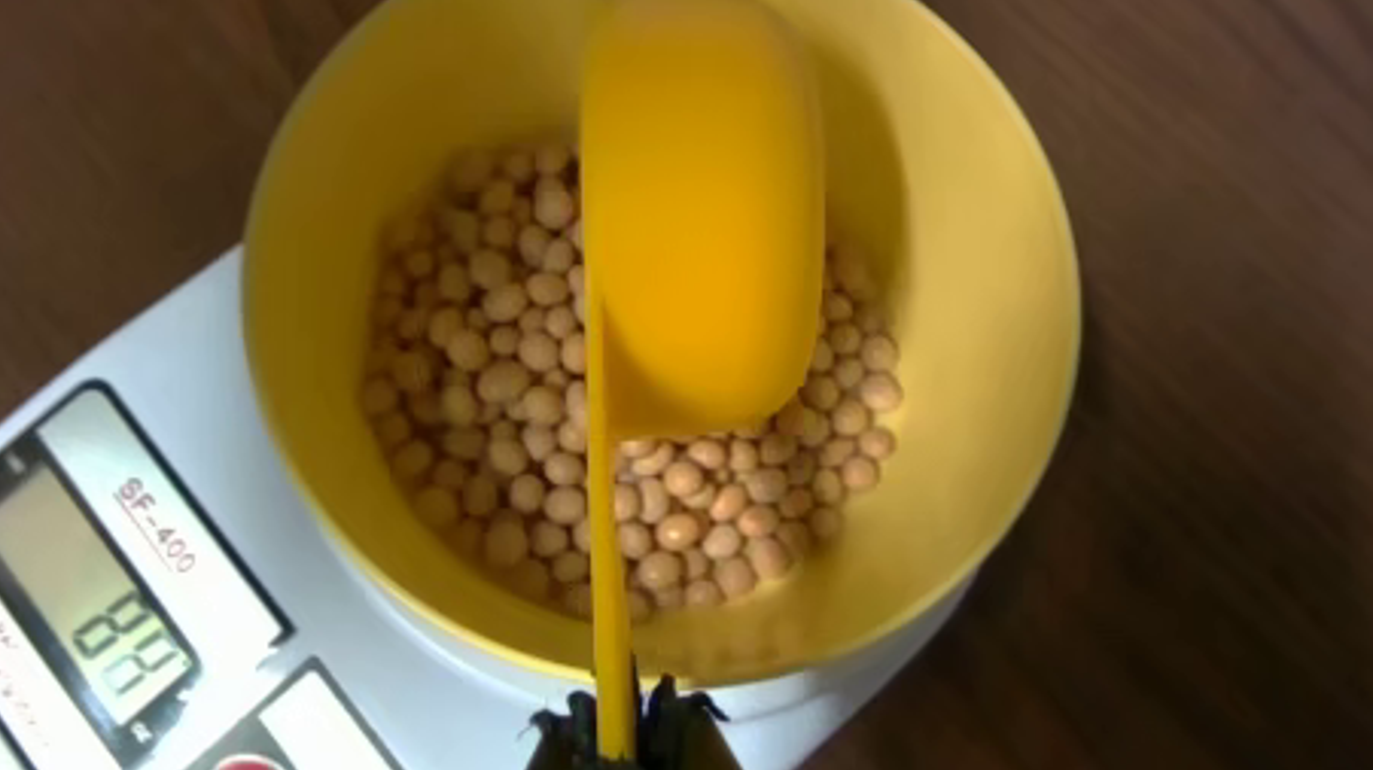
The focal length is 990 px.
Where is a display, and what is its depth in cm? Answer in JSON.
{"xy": [126, 649], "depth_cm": 18.6}
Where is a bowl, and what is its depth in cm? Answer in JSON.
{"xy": [449, 71], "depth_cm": 16.3}
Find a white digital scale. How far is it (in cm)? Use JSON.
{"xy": [254, 747], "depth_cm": 18.0}
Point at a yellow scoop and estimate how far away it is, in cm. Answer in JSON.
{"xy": [701, 108], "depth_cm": 11.8}
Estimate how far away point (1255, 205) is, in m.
0.239
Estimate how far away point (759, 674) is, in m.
0.126
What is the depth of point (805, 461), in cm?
17.2
